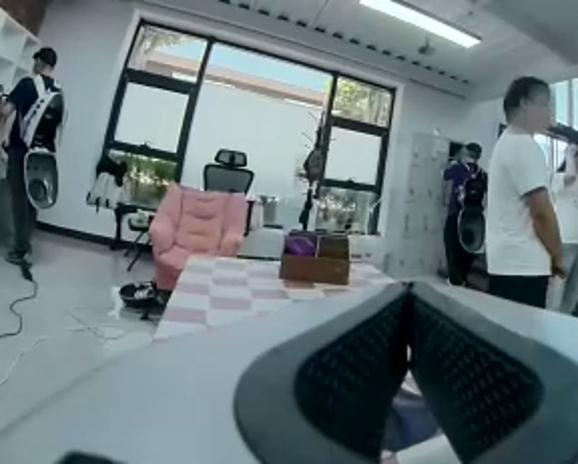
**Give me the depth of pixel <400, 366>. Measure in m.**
0.11

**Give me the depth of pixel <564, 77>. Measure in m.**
2.13

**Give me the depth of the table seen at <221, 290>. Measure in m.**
0.78

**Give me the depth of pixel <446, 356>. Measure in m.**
0.09

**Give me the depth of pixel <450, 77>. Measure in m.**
3.62

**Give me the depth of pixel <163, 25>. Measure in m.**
3.32

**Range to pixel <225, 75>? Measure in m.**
3.59

